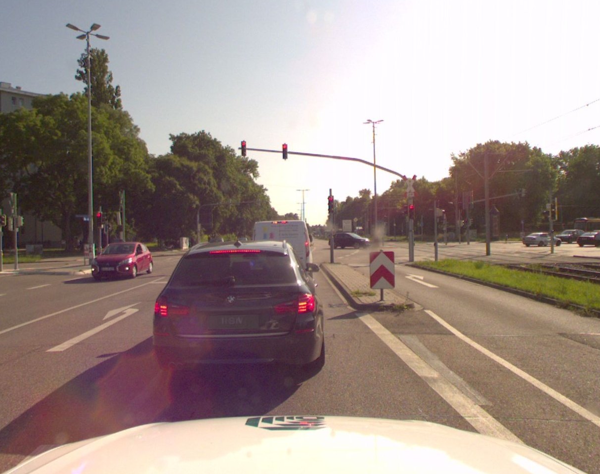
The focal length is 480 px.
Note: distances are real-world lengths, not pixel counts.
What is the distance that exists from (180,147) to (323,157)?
41.7m

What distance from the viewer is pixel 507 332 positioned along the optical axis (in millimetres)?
7672

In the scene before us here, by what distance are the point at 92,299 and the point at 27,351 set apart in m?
5.95

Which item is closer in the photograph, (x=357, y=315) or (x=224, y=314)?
(x=224, y=314)

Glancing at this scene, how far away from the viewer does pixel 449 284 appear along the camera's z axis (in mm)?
14471

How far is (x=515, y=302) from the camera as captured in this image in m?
10.8

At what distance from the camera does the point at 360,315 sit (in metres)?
9.00

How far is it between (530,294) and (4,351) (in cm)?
1109

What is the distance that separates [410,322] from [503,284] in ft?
21.4

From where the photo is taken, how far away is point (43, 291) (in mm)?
15338

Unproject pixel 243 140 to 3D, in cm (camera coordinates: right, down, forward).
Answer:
(-327, -530, 2662)

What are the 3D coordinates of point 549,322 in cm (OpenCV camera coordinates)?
(422, 144, 849)

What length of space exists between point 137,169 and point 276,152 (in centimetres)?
3668

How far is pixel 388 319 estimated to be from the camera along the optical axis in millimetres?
8576

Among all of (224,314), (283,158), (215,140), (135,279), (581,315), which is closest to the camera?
(224,314)

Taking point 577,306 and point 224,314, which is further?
point 577,306

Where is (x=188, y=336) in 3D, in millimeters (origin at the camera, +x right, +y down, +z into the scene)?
(-1103, 949, 4632)

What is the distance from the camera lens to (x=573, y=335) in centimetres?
745

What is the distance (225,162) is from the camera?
6653 cm

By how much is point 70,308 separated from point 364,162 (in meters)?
19.4

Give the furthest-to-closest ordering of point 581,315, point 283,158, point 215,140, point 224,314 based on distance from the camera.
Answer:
point 215,140, point 283,158, point 581,315, point 224,314

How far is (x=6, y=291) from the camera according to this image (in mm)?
15644

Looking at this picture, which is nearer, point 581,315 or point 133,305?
point 581,315
